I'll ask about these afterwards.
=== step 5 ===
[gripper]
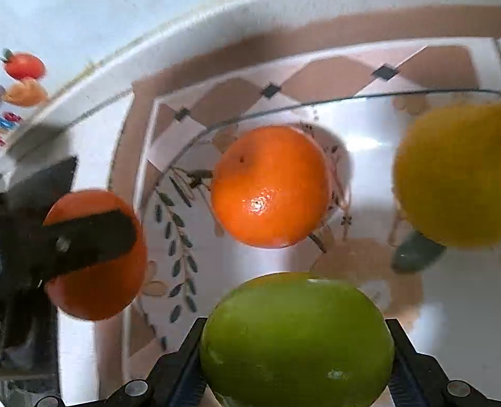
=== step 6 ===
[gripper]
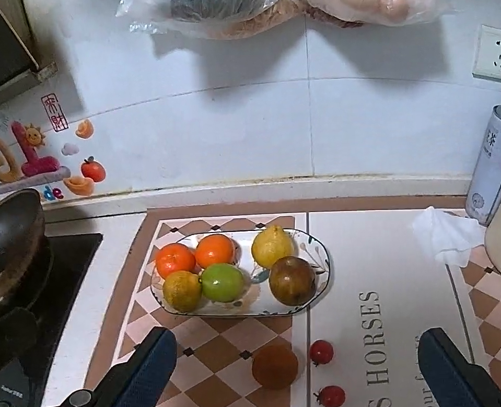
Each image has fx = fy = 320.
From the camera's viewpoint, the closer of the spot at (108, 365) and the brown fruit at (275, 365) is the brown fruit at (275, 365).
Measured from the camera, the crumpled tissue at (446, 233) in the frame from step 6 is 0.463 metres away.
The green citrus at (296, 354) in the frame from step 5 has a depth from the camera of 0.073 metres.
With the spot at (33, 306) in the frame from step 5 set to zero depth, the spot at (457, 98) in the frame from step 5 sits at -0.195 metres.
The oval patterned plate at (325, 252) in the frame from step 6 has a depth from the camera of 0.461 metres.
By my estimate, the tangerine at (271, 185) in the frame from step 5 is 0.139 metres from the camera.
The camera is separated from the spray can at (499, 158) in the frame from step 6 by 0.395 metres.
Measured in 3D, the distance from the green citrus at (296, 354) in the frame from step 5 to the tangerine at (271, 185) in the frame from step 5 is 0.080 metres.
